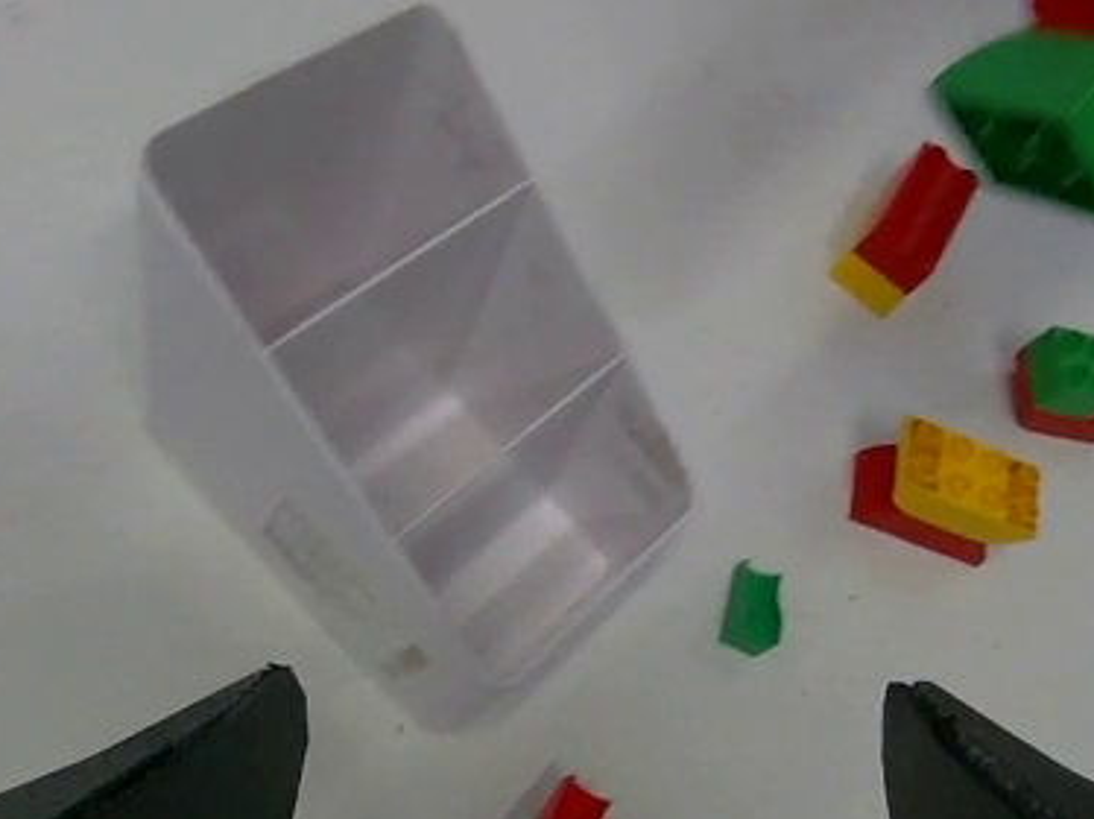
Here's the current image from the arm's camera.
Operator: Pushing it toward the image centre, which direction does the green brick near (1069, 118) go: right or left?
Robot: left
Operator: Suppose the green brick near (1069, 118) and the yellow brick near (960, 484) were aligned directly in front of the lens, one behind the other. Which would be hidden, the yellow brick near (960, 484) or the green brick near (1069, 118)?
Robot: the yellow brick
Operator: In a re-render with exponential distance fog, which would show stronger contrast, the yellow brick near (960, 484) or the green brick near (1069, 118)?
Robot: the green brick
